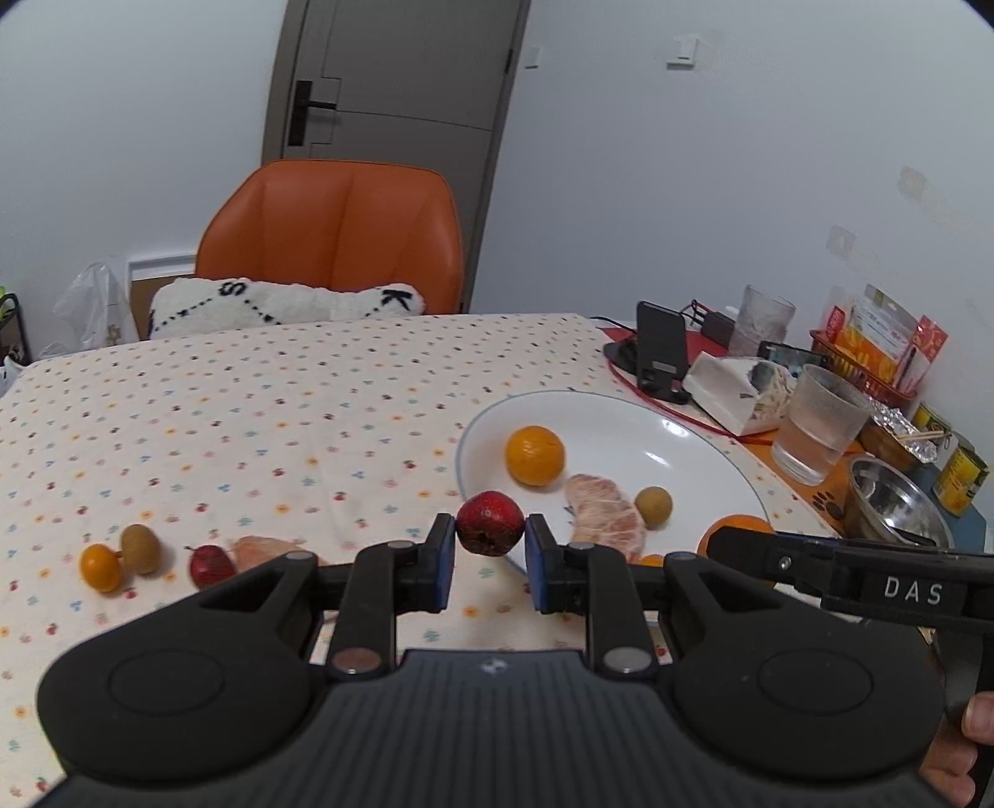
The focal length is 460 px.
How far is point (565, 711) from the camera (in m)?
0.050
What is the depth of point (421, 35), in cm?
120.0
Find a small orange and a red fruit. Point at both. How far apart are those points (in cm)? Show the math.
Small orange: at (533, 452), depth ≈ 28.3 cm
Red fruit: at (488, 520), depth ≈ 15.1 cm
Difference in the image plane ≈ 2.9 cm
Depth difference = 28.3 − 15.1 = 13.2 cm
Straight-line distance = √(difference in the image plane² + depth difference²) = √(2.9² + 13.2²) = 13.5 cm
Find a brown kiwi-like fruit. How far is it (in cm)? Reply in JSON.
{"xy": [140, 545], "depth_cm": 17.7}
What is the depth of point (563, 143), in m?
1.282
